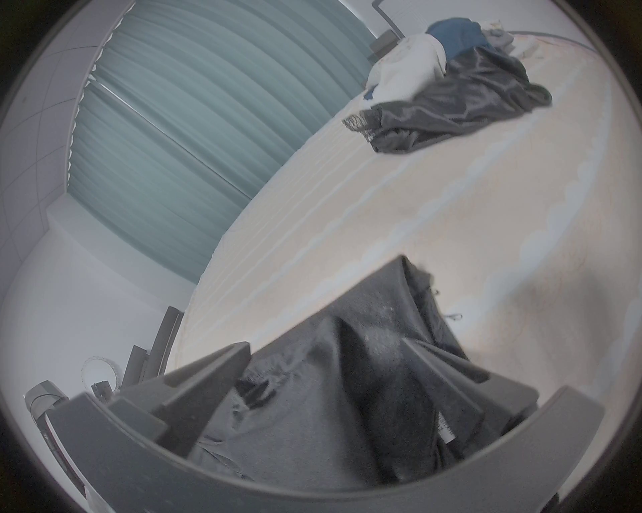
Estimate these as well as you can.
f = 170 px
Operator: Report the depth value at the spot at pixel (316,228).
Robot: 239 mm
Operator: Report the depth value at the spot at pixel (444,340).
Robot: 75 mm
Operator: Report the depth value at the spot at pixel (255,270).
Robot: 325 mm
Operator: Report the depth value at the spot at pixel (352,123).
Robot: 202 mm
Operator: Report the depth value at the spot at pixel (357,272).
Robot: 145 mm
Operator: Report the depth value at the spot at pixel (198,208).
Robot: 1520 mm
